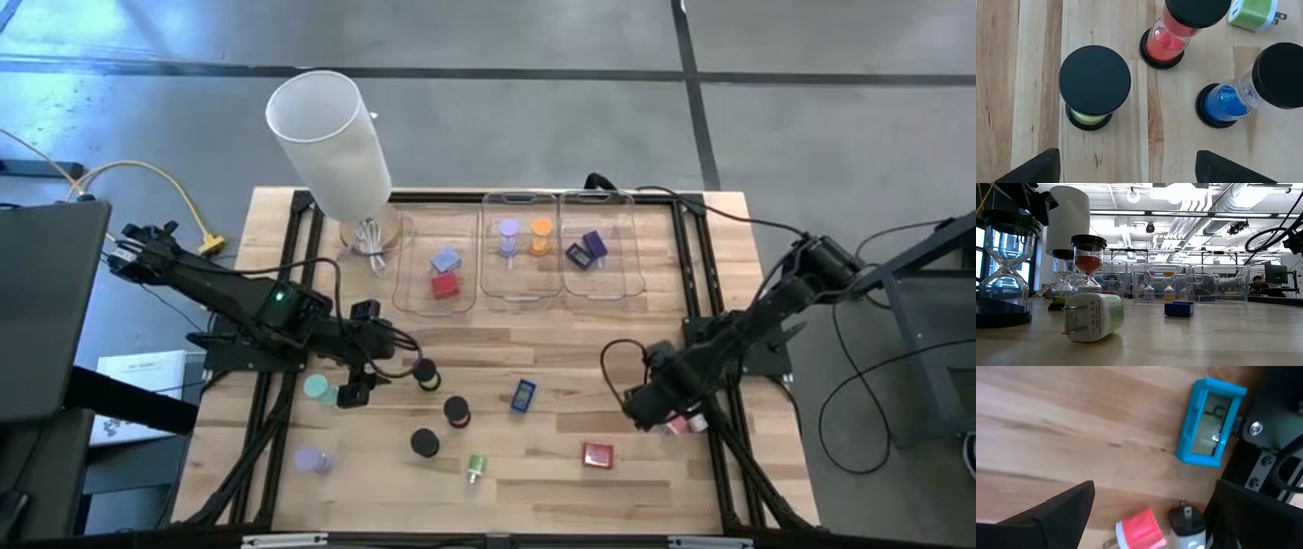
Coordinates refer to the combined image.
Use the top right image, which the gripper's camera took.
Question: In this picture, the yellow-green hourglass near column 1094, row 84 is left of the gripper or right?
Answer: Left

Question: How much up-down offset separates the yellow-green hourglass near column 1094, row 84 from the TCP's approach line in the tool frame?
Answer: Up by 1.6 cm

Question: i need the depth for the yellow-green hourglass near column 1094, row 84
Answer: 17.3 cm

